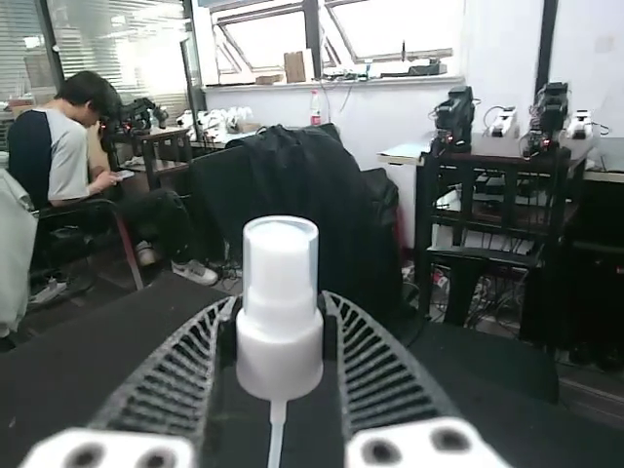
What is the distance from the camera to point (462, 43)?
5.706ft

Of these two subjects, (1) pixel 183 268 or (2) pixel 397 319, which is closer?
(2) pixel 397 319

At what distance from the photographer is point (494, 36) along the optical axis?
166.6 centimetres

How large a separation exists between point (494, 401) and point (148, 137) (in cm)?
184.8

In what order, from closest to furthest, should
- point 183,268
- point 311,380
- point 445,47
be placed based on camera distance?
point 311,380 → point 445,47 → point 183,268

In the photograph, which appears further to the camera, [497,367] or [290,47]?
[290,47]

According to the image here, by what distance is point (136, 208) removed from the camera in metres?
2.037

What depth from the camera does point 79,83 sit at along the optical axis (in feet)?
5.744

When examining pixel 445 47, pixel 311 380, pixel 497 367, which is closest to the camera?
pixel 311 380

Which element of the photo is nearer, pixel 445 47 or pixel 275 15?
pixel 445 47

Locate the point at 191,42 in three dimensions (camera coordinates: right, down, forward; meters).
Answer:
(-0.680, -1.109, 2.638)

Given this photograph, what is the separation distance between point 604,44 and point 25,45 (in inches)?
101.17

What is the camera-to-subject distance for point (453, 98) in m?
1.138

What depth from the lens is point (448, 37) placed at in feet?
5.987

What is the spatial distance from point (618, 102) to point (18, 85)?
2.673 m

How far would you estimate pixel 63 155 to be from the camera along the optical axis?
1710mm

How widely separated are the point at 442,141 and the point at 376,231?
302 millimetres

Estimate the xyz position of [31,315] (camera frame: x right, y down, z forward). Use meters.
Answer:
(-1.277, 0.402, 2.064)

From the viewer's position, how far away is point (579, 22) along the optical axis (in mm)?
1483

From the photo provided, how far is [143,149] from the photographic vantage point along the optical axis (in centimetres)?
198.0

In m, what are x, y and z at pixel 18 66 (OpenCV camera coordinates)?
(-1.475, -0.831, 2.262)

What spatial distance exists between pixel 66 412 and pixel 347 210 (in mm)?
703

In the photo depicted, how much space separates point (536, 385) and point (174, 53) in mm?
2561
